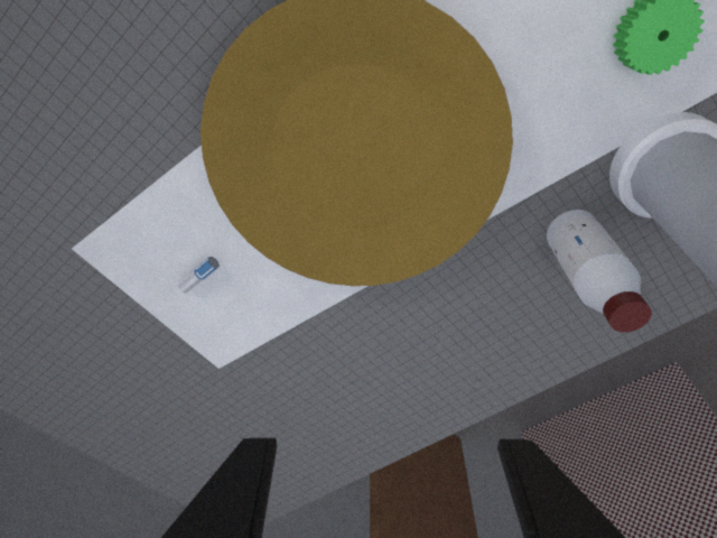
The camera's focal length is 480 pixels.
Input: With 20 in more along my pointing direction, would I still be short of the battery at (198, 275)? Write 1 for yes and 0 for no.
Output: 0
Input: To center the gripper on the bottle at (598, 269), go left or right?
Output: Right
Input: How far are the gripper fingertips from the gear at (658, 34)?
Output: Roughly 14.4 in
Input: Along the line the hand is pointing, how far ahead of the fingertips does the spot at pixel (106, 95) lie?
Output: Roughly 12.8 in
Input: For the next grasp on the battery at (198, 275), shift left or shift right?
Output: Left
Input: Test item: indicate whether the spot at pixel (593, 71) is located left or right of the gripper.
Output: Right
